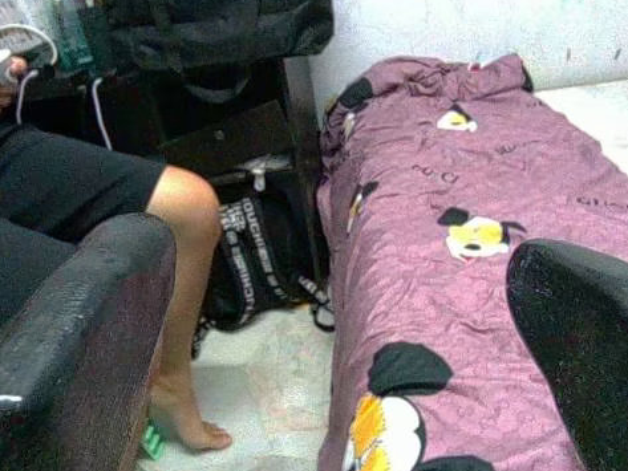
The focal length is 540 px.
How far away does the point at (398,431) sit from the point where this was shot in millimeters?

Approx. 533 millimetres.

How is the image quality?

The picture is grainy and a bit soft, with dark areas that show little detail.

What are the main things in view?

A person's leg, a bed with a patterned cover, black bags, dark furniture, cables, a wall and two dark gripper fingers.

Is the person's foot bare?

Yes, it is bare.

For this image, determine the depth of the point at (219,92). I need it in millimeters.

Approx. 1059 millimetres.

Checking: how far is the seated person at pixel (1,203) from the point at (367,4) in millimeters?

Approx. 1005 millimetres.

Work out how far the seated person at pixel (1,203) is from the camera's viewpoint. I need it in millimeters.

Approx. 745 millimetres.

